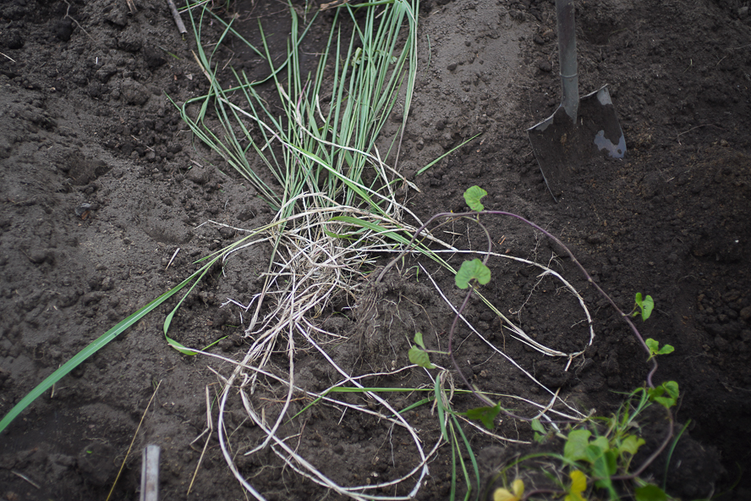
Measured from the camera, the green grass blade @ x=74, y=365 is 88 cm away.
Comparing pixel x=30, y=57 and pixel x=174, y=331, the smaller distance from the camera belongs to pixel x=174, y=331.
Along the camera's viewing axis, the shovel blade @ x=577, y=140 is 114 cm out.
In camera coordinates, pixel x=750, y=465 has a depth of 83 cm.
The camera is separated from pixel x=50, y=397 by 89 cm.
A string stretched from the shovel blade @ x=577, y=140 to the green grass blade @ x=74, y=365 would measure 109 cm.
